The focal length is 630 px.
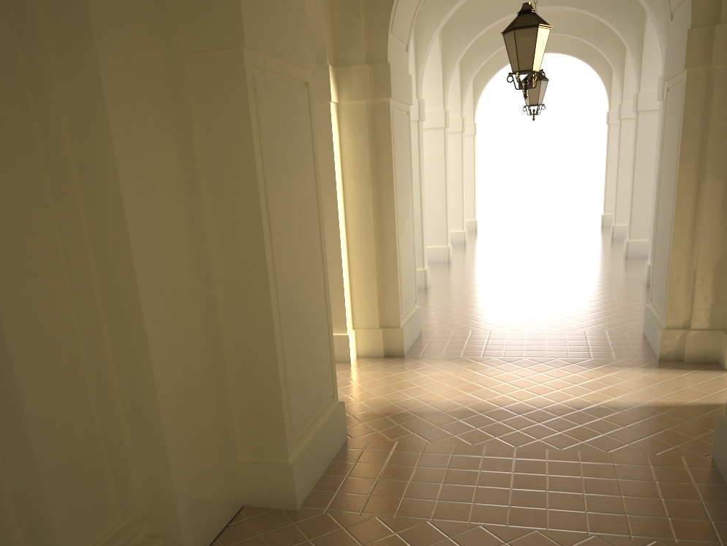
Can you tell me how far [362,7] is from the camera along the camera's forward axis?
8793mm

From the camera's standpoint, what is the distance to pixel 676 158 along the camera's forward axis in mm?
8313

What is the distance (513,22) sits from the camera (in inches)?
270

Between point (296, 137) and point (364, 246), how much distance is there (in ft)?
12.4

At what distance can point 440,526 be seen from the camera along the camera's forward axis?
4.77 m

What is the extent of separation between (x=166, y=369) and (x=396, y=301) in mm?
5406

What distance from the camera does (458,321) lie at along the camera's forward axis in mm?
11280

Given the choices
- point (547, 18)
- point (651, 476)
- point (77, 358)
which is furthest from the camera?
point (547, 18)

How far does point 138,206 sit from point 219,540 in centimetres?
261

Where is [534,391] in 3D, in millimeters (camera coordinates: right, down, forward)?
(2093, 1433, 7604)

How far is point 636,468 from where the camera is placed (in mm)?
5514

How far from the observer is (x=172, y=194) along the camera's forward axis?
4.50m

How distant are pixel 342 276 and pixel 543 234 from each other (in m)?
15.6

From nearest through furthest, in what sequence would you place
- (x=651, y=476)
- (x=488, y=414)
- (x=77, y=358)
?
(x=77, y=358) < (x=651, y=476) < (x=488, y=414)

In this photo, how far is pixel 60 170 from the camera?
390cm

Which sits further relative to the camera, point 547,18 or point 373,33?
point 547,18

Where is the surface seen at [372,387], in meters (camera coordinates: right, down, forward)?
(0.12, 1.48, 8.13)

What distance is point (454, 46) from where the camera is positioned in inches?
681

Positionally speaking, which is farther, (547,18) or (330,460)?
(547,18)

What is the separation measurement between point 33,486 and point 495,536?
3210 millimetres

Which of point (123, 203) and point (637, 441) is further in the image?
point (637, 441)

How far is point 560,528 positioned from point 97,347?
3.60 m

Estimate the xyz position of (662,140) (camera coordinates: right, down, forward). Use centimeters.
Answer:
(421, -183, 931)
